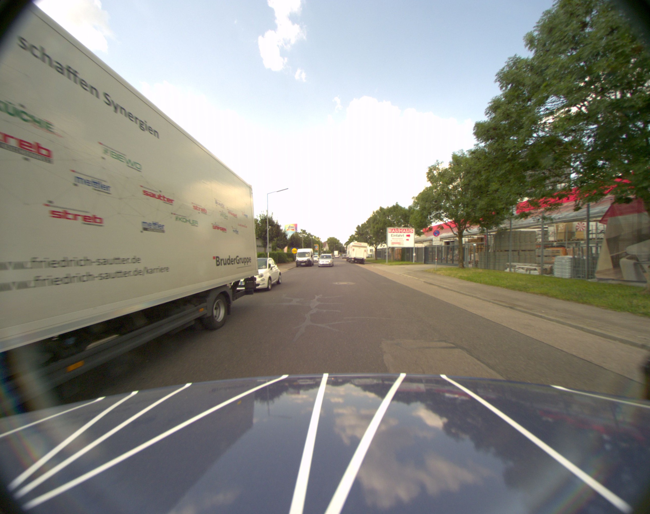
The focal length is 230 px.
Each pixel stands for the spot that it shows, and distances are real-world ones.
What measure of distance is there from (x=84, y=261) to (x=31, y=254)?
15.3 inches

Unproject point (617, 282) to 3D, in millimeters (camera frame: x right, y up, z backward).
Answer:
(13381, -1043, -10474)

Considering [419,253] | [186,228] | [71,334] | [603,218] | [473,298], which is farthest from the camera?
[419,253]

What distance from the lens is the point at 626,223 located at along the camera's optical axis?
10.2 metres

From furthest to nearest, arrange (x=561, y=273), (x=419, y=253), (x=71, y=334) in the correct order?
1. (x=419, y=253)
2. (x=561, y=273)
3. (x=71, y=334)

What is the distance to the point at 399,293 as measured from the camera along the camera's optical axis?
9325 millimetres

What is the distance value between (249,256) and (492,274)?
15735 mm

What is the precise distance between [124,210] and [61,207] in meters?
0.64

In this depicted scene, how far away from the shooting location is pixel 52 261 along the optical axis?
1.93 meters

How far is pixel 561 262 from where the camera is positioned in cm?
1321

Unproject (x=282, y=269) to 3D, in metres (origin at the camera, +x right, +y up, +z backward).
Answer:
(-4.91, -1.07, -25.73)

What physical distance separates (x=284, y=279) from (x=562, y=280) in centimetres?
1564

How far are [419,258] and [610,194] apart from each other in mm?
29054

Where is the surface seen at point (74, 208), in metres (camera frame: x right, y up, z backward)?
(-2.34, 0.47, -2.12)

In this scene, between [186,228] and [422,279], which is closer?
[186,228]

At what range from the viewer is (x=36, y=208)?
6.11 feet

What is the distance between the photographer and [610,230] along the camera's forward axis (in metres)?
10.8

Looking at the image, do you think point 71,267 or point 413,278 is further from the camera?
point 413,278

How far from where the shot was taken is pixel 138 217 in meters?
2.83

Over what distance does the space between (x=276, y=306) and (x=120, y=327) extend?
5112mm

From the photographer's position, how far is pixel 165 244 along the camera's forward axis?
328 centimetres

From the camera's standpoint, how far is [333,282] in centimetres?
1325

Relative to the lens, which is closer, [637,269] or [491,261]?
[637,269]
